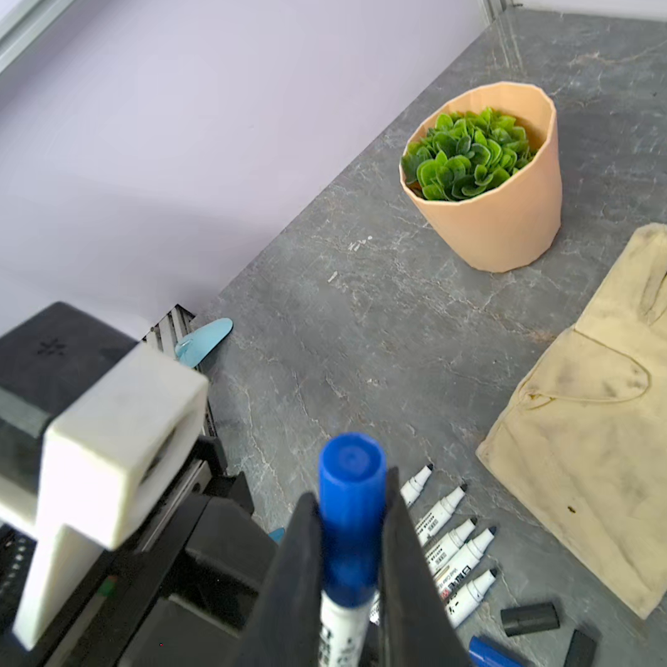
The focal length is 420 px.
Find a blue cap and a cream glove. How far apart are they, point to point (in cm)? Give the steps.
Blue cap: pixel (353, 456), depth ≈ 8.1 cm
Cream glove: pixel (642, 414), depth ≈ 30.1 cm
Difference across the image ≈ 21.8 cm
Depth difference = 30.1 − 8.1 = 22.0 cm
Distance = √(difference across the image² + depth difference²) = √(21.8² + 22.0²) = 31.0 cm
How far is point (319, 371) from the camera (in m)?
0.486
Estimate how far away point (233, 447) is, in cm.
49.4
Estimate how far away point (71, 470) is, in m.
0.087
